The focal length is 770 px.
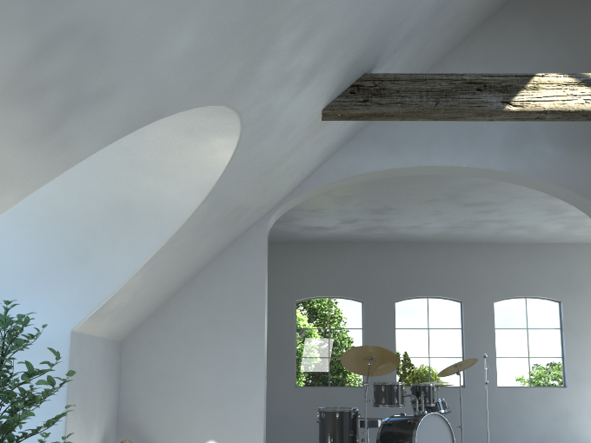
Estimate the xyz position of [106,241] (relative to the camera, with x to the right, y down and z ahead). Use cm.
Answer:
(-106, 11, 435)

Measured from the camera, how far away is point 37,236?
4349mm

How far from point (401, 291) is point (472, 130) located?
5204mm

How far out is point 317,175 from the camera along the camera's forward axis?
575 centimetres

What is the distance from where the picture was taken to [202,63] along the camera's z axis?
2.84 m

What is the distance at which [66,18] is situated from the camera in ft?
6.64

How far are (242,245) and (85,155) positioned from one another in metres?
2.97

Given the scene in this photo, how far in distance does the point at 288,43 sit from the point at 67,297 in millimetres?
2054

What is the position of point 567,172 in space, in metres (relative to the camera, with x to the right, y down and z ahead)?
(2.04, -0.37, 5.71)

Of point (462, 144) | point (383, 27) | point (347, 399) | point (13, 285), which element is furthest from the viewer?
point (347, 399)

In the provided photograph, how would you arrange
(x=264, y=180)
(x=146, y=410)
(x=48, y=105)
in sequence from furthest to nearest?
1. (x=146, y=410)
2. (x=264, y=180)
3. (x=48, y=105)

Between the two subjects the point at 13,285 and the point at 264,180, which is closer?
the point at 13,285

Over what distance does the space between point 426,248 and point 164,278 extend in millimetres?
6448

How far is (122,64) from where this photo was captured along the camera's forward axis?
7.95 feet

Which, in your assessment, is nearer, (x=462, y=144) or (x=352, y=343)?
(x=462, y=144)

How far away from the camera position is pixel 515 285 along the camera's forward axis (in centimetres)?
1070

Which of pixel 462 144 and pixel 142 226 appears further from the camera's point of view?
pixel 462 144

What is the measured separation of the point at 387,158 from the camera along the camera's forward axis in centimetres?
576

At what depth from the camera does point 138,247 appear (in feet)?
14.3

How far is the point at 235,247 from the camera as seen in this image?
18.5ft

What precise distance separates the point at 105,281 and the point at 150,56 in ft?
7.09

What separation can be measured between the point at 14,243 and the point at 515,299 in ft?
26.2

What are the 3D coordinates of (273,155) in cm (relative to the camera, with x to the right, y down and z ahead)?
(-13, -39, 453)
